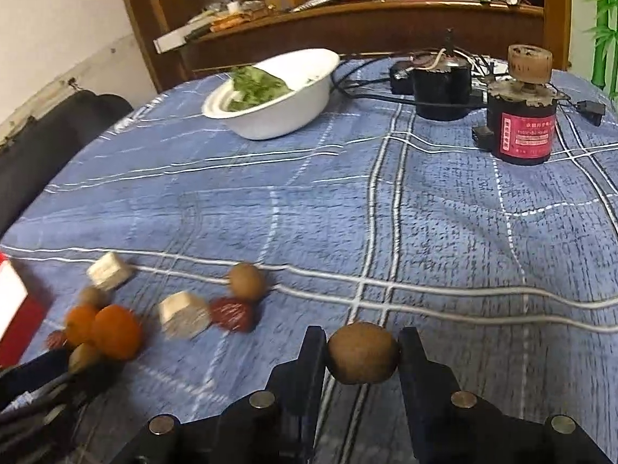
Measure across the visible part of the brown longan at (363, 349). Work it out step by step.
True size ≈ 2.2 cm
Endpoints: (363, 321), (363, 384)
Size in pixels = 384 - 321 = 63 px
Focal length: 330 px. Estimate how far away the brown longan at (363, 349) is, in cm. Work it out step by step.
Distance = focal length × true size / size in pixels = 330 × 2.2 / 63 = 11.5 cm
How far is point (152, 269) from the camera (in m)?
0.217
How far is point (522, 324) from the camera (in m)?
0.143
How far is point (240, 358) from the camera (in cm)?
16.0
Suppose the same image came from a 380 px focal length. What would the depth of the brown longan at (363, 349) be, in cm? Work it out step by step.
Distance = focal length × true size / size in pixels = 380 × 2.2 / 63 = 13.3 cm
